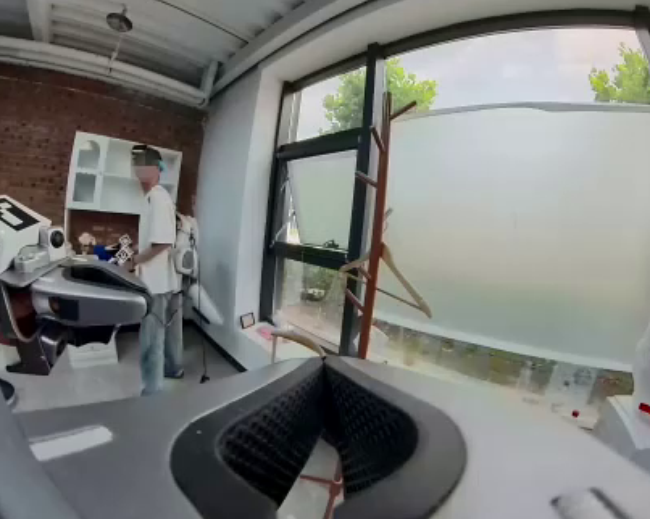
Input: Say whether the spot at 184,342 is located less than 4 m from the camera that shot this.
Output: yes
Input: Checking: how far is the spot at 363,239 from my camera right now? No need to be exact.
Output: 1.5 m
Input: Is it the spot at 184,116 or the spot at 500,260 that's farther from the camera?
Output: the spot at 184,116
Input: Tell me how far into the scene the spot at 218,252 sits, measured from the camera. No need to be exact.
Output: 2.2 m
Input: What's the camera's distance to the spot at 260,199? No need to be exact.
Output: 2.0 m
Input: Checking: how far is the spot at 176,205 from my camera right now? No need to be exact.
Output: 2.4 m
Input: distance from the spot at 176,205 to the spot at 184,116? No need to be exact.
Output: 1.0 m
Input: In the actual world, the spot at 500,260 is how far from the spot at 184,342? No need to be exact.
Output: 2.8 m
